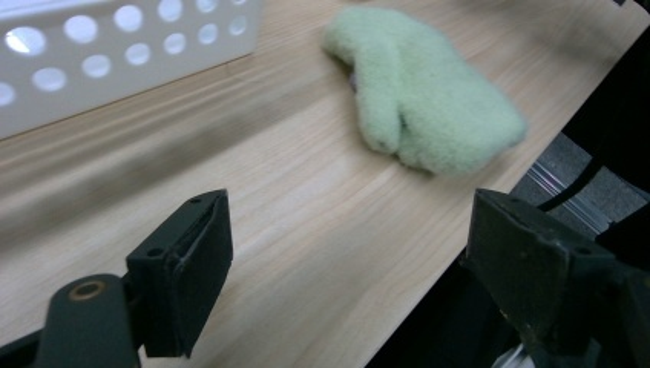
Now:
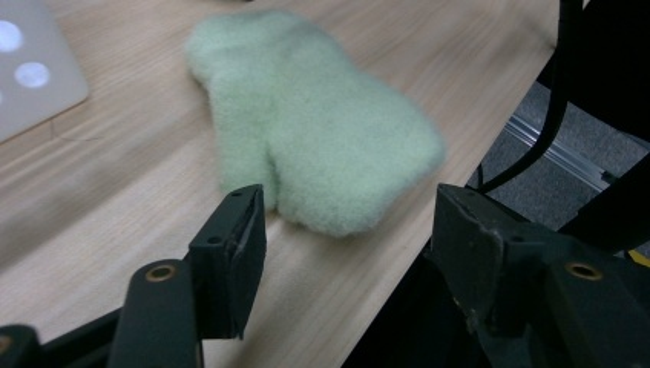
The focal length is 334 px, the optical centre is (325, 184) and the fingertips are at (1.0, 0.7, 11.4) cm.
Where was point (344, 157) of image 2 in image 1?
[461, 117]
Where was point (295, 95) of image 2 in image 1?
[421, 71]
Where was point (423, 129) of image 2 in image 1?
[511, 111]
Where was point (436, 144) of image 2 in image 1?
[521, 123]
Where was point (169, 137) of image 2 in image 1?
[311, 90]
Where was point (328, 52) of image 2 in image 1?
[445, 44]
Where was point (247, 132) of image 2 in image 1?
[385, 91]
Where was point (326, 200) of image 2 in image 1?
[448, 145]
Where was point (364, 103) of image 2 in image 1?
[470, 85]
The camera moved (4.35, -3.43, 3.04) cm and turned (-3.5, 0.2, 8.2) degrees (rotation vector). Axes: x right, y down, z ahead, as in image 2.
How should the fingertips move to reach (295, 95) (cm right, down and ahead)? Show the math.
Match in image 1: (421, 71)
Lens distortion: small
Without the rotation = (421, 71) rotated by (3.5, -0.2, -8.2) degrees = (403, 35)
Disparity in x = 403 − 295 = 108 px
Pixels from centre = 403 − 325 = 78 px
Depth = (focal length × move right − pixels from centre × move ahead) ÷ disparity = (334 × 4.35 − 78 × 3.04) ÷ 108 = (1452.9 − 237.12) ÷ 108 = 1215.78 ÷ 108 = 11.3 cm
Right of the camera = (x − centre x) × depth ÷ focal length = (295 − 325) × 11.3 ÷ 334 = -1.0 cm
Down from the camera = (y − centre y) × depth ÷ focal length = (95 − 184) × 11.3 ÷ 334 = -3.0 cm
Offset = (right, down, depth) − fingertips = (-1.0, -3.0, 11.3) − (1.0, 0.7, 11.4) = (-2.0, -3.7, -0.1) cm
Between the fingers? no
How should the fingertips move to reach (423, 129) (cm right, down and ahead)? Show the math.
Match in image 1: (511, 111)
Lens distortion: small
Without the rotation = (511, 111) rotated by (3.5, -0.2, -8.2) degrees = (499, 63)
Disparity in x = 499 − 423 = 76 px
Pixels from centre = 499 − 325 = 174 px
Depth = (focal length × move right − pixels from centre × move ahead) ÷ disparity = (334 × 4.35 − 174 × 3.04) ÷ 76 = (1452.9 − 528.96) ÷ 76 = 923.94 ÷ 76 = 12.2 cm
Right of the camera = (x − centre x) × depth ÷ focal length = (423 − 325) × 12.2 ÷ 334 = 3.6 cm
Down from the camera = (y − centre y) × depth ÷ focal length = (129 − 184) × 12.2 ÷ 334 = -2.0 cm
Offset = (right, down, depth) − fingertips = (3.6, -2.0, 12.2) − (1.0, 0.7, 11.4) = (2.6, -2.7, 0.8) cm
Between the fingers? no
